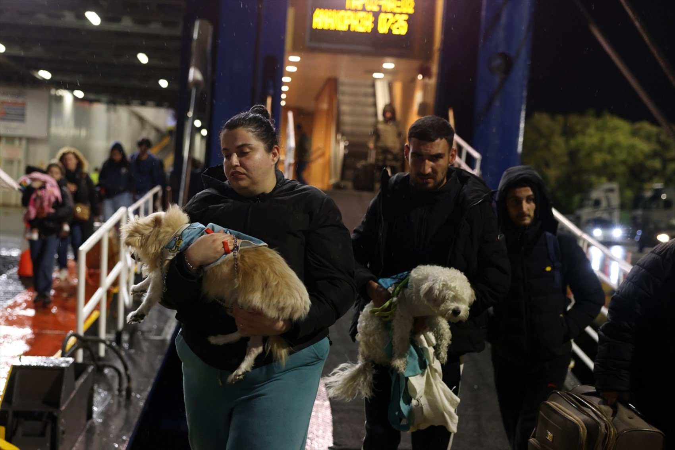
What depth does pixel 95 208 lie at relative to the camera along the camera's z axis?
8500 mm

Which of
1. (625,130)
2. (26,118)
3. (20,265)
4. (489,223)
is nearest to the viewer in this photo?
(489,223)

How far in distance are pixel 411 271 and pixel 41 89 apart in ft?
13.6

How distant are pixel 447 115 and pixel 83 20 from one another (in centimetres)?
419

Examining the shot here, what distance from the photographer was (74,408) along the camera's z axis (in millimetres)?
3631

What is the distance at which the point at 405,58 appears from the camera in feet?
10.6

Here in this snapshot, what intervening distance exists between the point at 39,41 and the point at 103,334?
264cm

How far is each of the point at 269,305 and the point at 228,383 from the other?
0.33 metres

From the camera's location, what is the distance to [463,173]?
2.71 meters

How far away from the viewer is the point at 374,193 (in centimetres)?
342

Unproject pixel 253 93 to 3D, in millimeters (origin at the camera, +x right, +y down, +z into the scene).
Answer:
(-448, -706, 3287)

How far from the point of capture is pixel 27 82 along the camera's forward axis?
5.28 metres

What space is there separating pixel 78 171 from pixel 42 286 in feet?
5.67

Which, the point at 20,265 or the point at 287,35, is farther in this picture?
the point at 20,265

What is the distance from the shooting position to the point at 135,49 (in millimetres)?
12289

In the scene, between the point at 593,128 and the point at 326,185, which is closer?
the point at 326,185

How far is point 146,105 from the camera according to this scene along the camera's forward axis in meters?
31.7

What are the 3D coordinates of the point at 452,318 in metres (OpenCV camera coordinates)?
(0.46, 0.37, 2.43)

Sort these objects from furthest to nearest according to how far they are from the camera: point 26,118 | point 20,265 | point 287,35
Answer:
point 20,265 → point 26,118 → point 287,35

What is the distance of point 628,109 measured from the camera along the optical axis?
5241 centimetres

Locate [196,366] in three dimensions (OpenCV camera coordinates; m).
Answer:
(-0.47, 0.47, 2.05)

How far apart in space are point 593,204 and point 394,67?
43.5m

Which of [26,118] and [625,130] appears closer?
[26,118]
